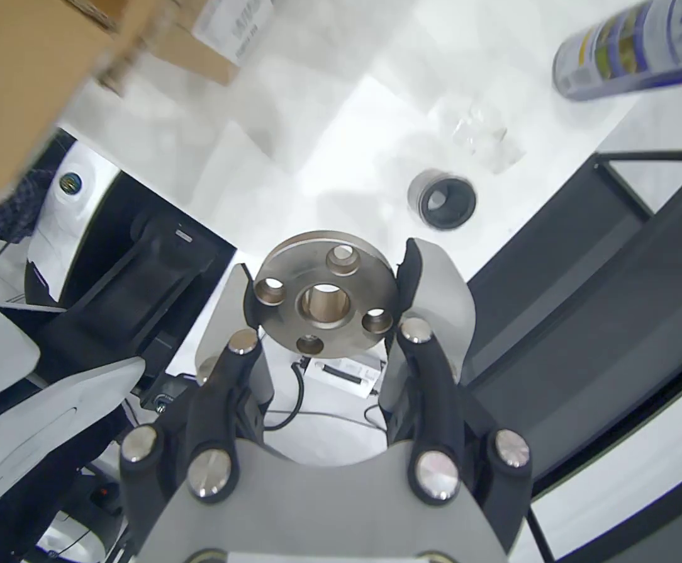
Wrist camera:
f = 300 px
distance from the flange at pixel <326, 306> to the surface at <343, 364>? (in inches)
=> About 39.6 inches
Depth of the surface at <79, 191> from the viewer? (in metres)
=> About 0.582 metres
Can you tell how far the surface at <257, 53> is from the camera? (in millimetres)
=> About 282 millimetres
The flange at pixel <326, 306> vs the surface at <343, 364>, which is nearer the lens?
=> The flange at pixel <326, 306>
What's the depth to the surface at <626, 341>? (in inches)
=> About 23.6 inches
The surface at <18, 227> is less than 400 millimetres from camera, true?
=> No
